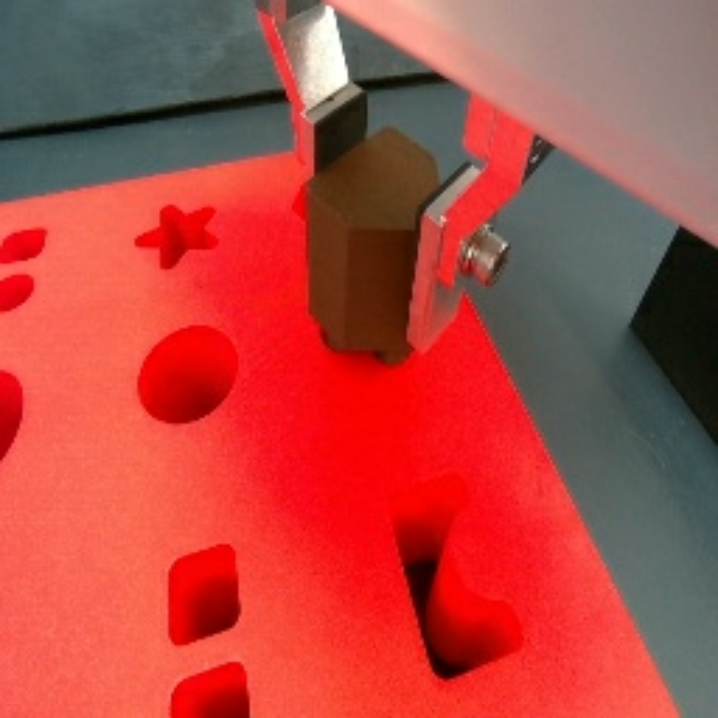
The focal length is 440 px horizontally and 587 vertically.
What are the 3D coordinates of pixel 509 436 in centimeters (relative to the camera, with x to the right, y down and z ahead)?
(5.2, 1.8, 14.5)

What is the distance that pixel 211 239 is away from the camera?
0.663ft

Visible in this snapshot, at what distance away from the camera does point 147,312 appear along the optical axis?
0.571 feet

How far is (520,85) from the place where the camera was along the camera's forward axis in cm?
6.7

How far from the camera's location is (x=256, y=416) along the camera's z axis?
149 millimetres

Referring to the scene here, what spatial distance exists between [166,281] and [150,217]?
0.039 m

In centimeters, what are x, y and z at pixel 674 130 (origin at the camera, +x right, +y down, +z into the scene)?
(4.2, -2.2, 5.6)

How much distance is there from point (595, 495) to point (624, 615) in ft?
0.269

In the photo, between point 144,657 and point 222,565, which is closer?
point 144,657

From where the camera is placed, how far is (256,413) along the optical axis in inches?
5.88

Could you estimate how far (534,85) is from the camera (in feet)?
0.214

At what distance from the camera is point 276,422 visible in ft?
0.484

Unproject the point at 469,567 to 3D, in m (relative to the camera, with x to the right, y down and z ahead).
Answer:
(0.033, 0.043, 0.123)

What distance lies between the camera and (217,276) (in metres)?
0.185

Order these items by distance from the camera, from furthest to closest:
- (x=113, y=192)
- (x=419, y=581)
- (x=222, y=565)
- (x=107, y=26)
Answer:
(x=107, y=26), (x=113, y=192), (x=419, y=581), (x=222, y=565)

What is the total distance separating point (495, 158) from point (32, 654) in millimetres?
144

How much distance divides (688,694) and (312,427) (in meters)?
0.148

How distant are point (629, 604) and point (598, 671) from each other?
74mm

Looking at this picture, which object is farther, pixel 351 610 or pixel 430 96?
pixel 430 96

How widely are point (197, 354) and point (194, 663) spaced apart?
0.092m

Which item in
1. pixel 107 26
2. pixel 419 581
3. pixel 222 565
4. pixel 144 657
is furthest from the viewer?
pixel 107 26

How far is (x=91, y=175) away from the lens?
31.8 cm
